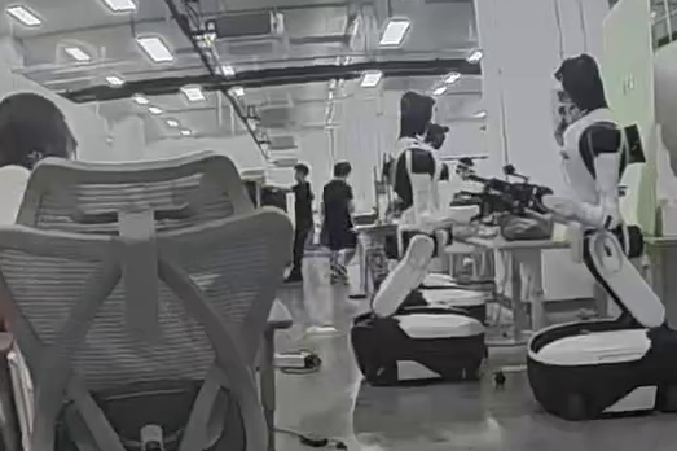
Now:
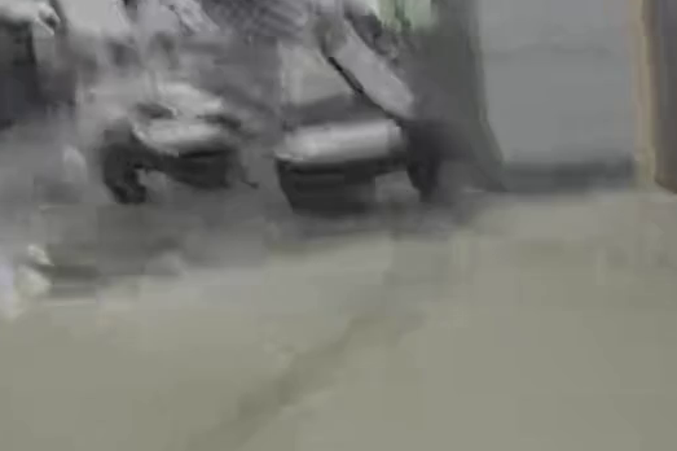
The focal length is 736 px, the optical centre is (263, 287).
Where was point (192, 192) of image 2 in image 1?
[444, 381]
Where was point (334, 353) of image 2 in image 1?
out of view
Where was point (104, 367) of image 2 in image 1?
out of view
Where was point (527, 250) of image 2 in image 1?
out of view
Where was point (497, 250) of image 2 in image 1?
out of view
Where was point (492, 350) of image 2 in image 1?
out of view
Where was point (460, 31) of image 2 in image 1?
out of view
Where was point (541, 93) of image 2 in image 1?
out of view
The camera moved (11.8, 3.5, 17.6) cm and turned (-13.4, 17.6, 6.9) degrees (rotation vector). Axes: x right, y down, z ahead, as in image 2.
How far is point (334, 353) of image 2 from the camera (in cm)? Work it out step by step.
Match in image 1: out of view, so can't triangulate
Depth ≈ 77.3 cm
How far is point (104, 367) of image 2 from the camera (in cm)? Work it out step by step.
Match in image 1: out of view, so can't triangulate
Depth ≈ 80.7 cm
